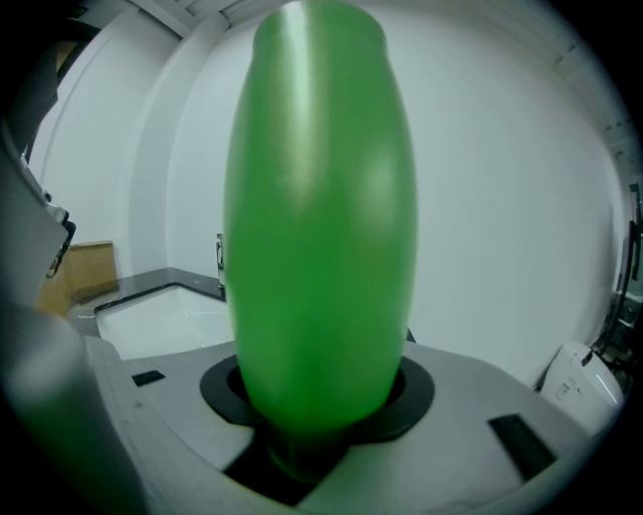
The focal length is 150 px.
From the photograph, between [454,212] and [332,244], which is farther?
[454,212]

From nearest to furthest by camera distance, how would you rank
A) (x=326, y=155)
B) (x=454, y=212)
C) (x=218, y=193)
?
(x=326, y=155) < (x=454, y=212) < (x=218, y=193)

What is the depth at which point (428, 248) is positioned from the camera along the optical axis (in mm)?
355

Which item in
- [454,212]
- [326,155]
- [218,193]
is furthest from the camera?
[218,193]

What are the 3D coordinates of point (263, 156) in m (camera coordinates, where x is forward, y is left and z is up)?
(0.039, 0.017, 0.030)

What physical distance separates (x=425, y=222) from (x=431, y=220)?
0.019m

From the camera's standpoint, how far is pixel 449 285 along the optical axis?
13.83 inches

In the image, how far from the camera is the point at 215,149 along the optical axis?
458 mm

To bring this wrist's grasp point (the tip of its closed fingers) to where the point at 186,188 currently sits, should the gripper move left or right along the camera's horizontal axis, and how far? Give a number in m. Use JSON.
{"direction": "left", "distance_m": 0.587}

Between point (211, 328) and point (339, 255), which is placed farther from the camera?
point (211, 328)

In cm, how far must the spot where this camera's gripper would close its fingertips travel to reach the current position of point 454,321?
51.5

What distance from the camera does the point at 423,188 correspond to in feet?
1.108

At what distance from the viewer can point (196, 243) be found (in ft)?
1.750

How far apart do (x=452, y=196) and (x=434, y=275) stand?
223 millimetres

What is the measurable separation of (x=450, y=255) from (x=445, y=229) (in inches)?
2.90

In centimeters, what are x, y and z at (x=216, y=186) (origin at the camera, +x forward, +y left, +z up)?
(47.6, 38.6, 25.8)

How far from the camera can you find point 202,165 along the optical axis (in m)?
0.481

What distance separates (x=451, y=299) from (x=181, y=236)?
106.5 centimetres

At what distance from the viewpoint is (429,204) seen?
0.340 metres

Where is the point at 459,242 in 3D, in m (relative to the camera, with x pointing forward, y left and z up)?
(0.332, -0.387, 0.035)

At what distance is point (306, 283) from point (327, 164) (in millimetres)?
33

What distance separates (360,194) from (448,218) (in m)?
0.454

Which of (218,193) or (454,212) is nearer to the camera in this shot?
(454,212)

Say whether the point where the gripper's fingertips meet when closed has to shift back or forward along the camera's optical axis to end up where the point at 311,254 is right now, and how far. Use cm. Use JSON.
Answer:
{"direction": "back", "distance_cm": 6.8}

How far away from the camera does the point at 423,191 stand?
1.112 ft

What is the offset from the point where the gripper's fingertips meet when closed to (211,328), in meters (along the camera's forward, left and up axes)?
(0.245, 0.299, -0.153)

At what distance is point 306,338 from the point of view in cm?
4.1
